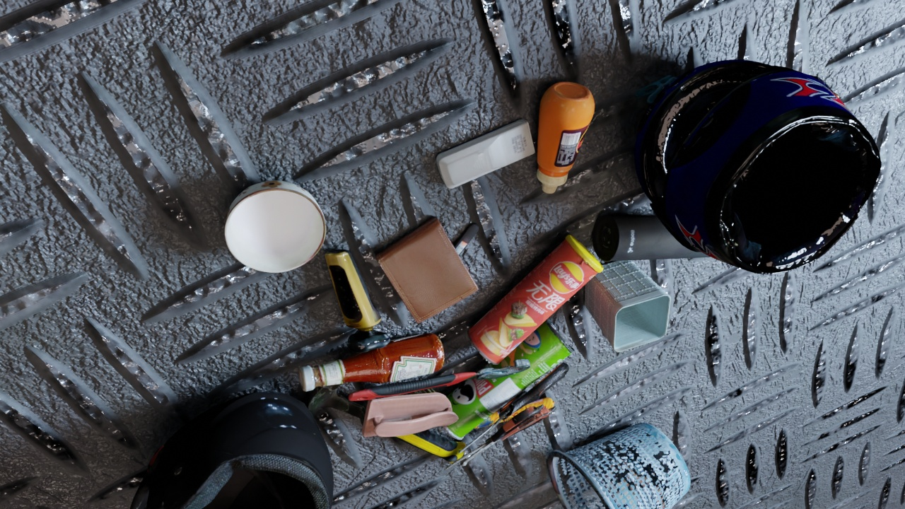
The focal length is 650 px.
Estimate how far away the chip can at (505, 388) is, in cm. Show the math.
Edges: (445, 429), (562, 340)
True span parallel to the image plane: about 23.4 cm
Apparent span = sqrt((562 - 445)^2 + (429 - 340)^2) = 147 px
Depth = focal length * true span / apparent span = 650 * 23.4 / 147 = 103.5 cm
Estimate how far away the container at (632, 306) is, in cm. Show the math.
Edges: (605, 265), (653, 341)
True span parallel to the image plane: about 13.8 cm
Apparent span = sqrt((653 - 605)^2 + (341 - 265)^2) = 90 px
Depth = focal length * true span / apparent span = 650 * 13.8 / 90 = 99.7 cm
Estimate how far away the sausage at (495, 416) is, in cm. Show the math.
Edges: (479, 424), (554, 403)
True span parallel to the image plane: about 13.6 cm
Apparent span = sqrt((554 - 479)^2 + (424 - 403)^2) = 78 px
Depth = focal length * true span / apparent span = 650 * 13.6 / 78 = 113.3 cm
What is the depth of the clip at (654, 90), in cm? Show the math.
Edges: (672, 75), (646, 102)
True span parallel to the image plane: about 4.9 cm
Apparent span = sqrt((672 - 646)^2 + (102 - 75)^2) = 37 px
Depth = focal length * true span / apparent span = 650 * 4.9 / 37 = 86.1 cm
